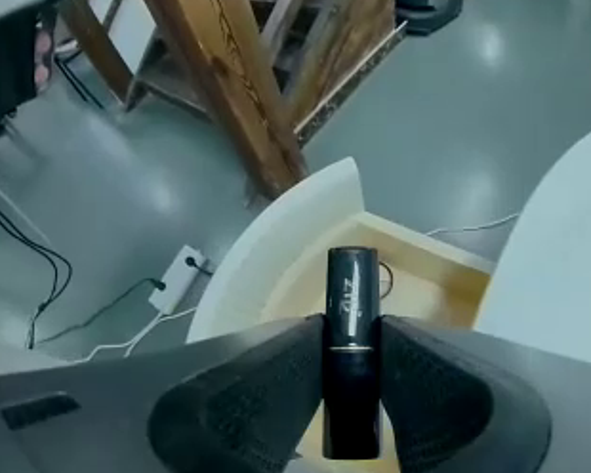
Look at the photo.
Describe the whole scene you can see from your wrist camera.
Your gripper is holding a shiny black tube above an open drawer with a curved pale front. Below is a smooth grey-green floor with a power strip and some cables, and a wooden structure with thick beams stands at the top of the view.
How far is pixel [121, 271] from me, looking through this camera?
115.1 cm
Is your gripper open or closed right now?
Closed on an object
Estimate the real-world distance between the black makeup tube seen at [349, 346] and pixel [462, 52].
167.8 cm
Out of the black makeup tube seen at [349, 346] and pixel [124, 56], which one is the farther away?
pixel [124, 56]
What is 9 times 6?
54
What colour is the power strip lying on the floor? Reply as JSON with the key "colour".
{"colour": "white"}
